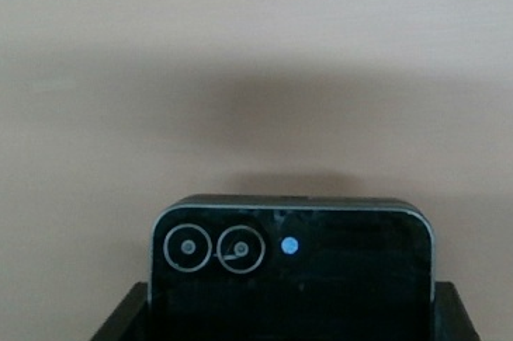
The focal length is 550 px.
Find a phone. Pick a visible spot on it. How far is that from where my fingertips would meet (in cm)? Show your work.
Where the fingertips would meet: pixel (293, 303), depth ≈ 16.4 cm
Phone: pixel (290, 302), depth ≈ 13.1 cm
Ahead = object depth - fingertip depth = 13.1 - 16.4 = -3.3 cm
Right of the fingertips ≈ 0.1 cm
Down from the fingertips ≈ -1.3 cm
Distance = √(ahead² + right² + down²) = √((-3.3)² + 0.1² + (-1.3)²) = 3.5 cm
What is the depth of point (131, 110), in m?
0.203
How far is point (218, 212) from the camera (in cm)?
13.2
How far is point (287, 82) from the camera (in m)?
0.200
